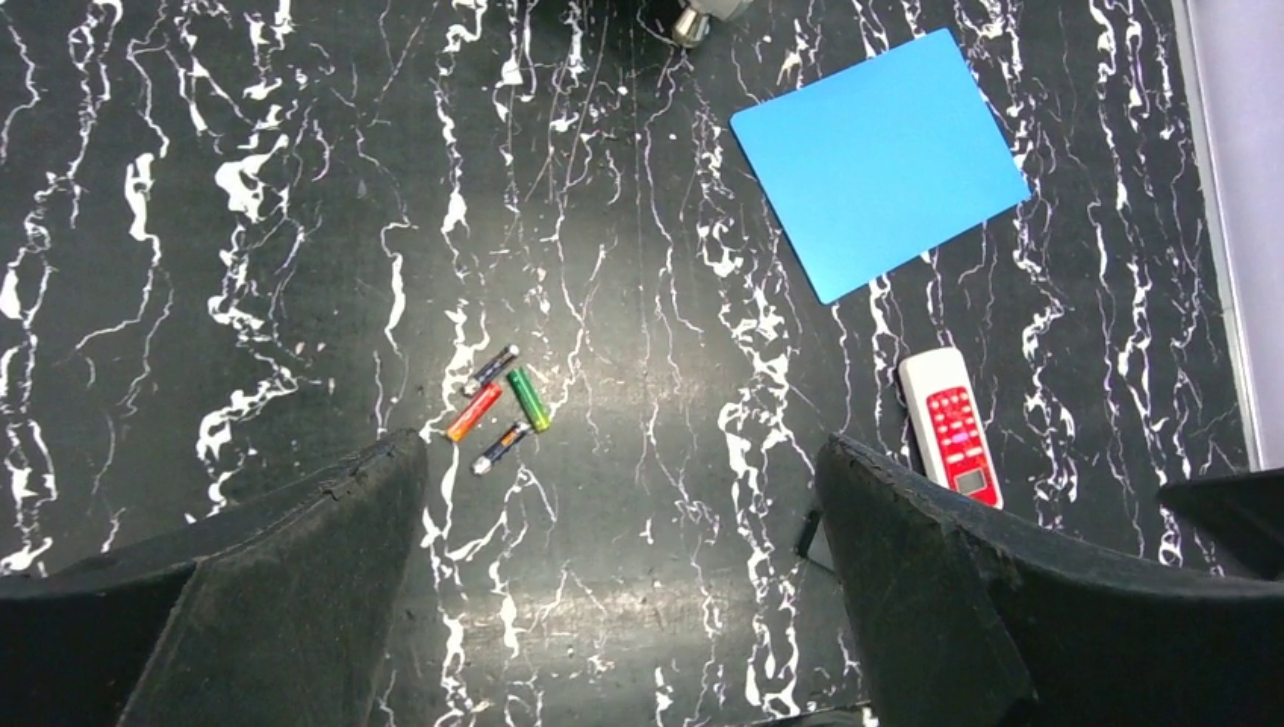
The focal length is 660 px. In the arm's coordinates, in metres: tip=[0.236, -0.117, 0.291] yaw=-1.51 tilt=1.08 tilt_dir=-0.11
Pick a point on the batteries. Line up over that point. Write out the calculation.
Batteries: pixel (527, 399)
Going straight down, the gripper lands at: (491, 471)
Error right in the picture ~ 0.019 m
Error up in the picture ~ 0.045 m
Picture right, in the arm's axes = (cos(yaw), sin(yaw)) = (cos(-1.51), sin(-1.51)) = (0.061, -0.998)
Picture up, in the arm's axes = (-sin(yaw), cos(yaw)) = (0.998, 0.061)
Move = error right * picture right + error up * picture up = 0.019 * (0.061, -0.998) + 0.045 * (0.998, 0.061) = (0.046, -0.016) m
New position = tip + move = (0.236, -0.117) + (0.046, -0.016) = (0.282, -0.133) m
Distance to move = sqrt(0.046**2 + (-0.016)**2) = 0.049 m
Lined up before moving (within 0.02 m)? 0.049 >= 0.02, so no
